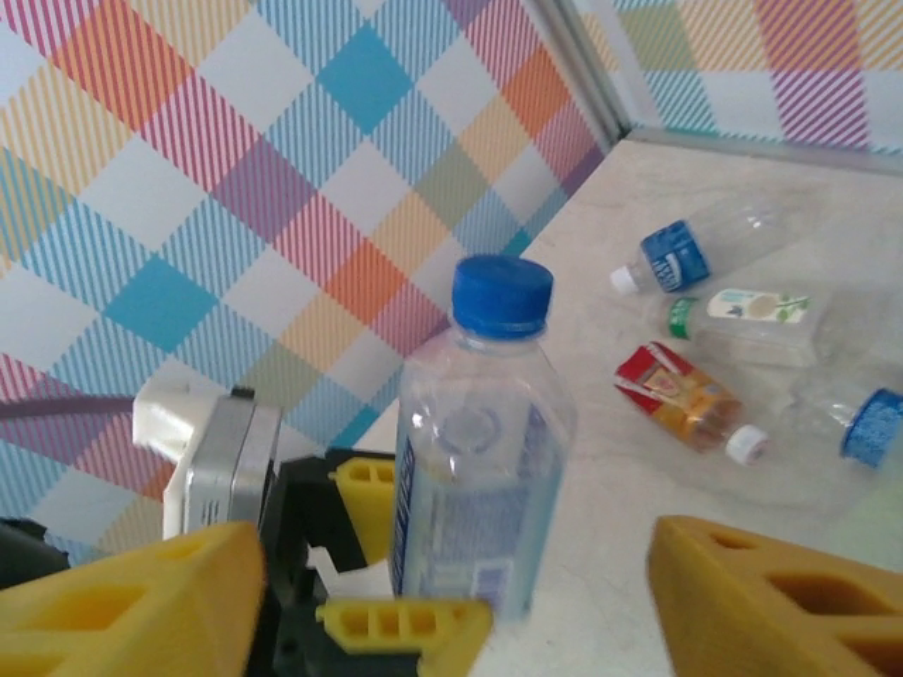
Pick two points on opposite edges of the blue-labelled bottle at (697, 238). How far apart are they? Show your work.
Actual span ≈ 6.4 cm
Opposite edges: (688, 216), (713, 275)
Apparent span = √((713 - 688)² + (275 - 216)²) = 64 px
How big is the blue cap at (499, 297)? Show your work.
Actual span ≈ 3.0 cm
Opposite edges: (453, 297), (549, 297)
Apparent span = 549 - 453 = 96 px
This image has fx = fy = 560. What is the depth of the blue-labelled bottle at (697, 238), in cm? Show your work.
Depth = focal length · actual span / apparent span = 560 · 6.4 / 64 = 56.0 cm
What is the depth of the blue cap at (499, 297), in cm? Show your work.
Depth = focal length · actual span / apparent span = 560 · 3.0 / 96 = 17.5 cm
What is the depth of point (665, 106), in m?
0.728
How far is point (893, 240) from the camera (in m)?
0.477
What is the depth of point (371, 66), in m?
0.634
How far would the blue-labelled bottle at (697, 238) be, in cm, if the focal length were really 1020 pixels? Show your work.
Depth = focal length · actual span / apparent span = 1020 · 6.4 / 64 = 102.0 cm
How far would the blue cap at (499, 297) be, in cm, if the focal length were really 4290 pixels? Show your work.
Depth = focal length · actual span / apparent span = 4290 · 3.0 / 96 = 134.1 cm
